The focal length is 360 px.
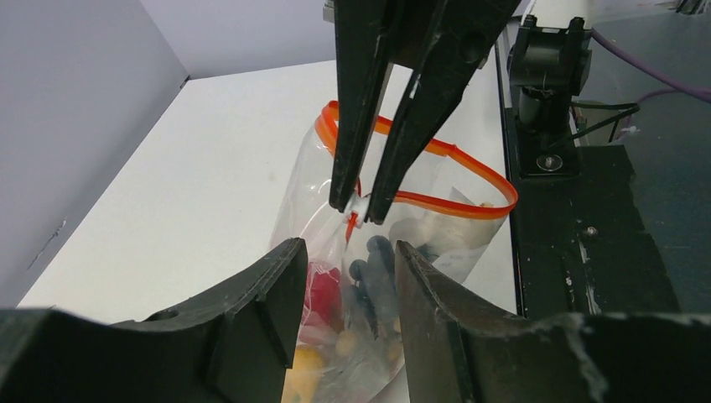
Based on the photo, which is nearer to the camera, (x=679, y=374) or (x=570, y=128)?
(x=679, y=374)

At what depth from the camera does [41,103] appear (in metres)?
0.610

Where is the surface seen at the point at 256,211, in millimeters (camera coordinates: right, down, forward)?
(-154, 9, 540)

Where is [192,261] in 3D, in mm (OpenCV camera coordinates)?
(-236, 78, 509)

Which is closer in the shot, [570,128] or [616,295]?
[616,295]

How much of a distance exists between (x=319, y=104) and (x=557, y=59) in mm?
405

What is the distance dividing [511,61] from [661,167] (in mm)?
217

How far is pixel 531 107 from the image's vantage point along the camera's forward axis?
46.5 cm

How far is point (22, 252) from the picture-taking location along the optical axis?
1.928 feet

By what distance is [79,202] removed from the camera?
66.6cm

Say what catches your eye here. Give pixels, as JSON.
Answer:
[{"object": "zipper", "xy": [453, 207]}, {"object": "zip-top bag", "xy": [453, 244]}]

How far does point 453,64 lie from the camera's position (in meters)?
0.120

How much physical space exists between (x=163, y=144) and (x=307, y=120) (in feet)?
1.001

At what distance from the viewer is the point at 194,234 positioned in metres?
0.542

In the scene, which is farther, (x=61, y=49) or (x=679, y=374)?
(x=61, y=49)

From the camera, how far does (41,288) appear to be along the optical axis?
54.8cm

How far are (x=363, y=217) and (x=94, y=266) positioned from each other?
57.4 centimetres

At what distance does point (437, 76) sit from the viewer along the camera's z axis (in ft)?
0.406
